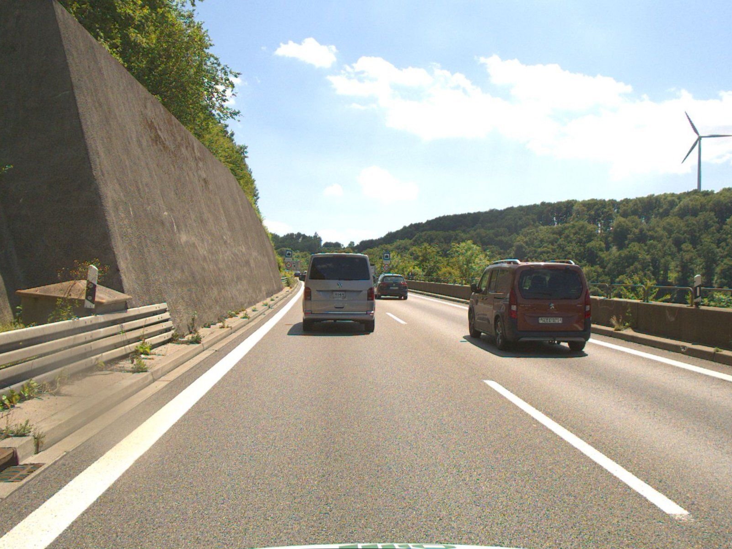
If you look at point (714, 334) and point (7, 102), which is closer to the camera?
point (7, 102)

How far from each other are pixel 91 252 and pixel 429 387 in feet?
19.9

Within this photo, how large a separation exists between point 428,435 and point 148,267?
8.64 m

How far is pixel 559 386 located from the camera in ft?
35.0

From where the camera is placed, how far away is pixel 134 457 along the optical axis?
603 centimetres

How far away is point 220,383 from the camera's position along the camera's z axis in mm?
10052

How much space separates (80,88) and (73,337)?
17.8 ft

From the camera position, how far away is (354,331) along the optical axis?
19.3m

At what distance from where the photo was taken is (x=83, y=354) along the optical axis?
9445mm

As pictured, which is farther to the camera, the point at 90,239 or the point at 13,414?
the point at 90,239

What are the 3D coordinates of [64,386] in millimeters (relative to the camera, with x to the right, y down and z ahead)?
(-3486, 1238, 8509)

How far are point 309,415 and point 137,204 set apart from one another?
27.1 ft

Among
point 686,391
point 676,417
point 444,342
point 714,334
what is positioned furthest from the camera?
point 444,342

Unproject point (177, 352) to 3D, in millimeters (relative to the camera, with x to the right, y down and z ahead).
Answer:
(-3257, 1287, 12737)

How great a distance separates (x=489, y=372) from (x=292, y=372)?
316cm

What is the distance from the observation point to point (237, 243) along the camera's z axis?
29.8 m

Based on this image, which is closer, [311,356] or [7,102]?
[7,102]

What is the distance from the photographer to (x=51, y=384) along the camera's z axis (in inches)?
327

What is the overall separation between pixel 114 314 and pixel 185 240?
771cm

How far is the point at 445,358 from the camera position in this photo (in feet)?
44.9

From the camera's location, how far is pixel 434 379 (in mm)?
10881

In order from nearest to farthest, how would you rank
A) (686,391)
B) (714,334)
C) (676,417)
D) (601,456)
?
(601,456) < (676,417) < (686,391) < (714,334)

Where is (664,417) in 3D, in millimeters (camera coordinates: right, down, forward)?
(3343, 1523, 8331)
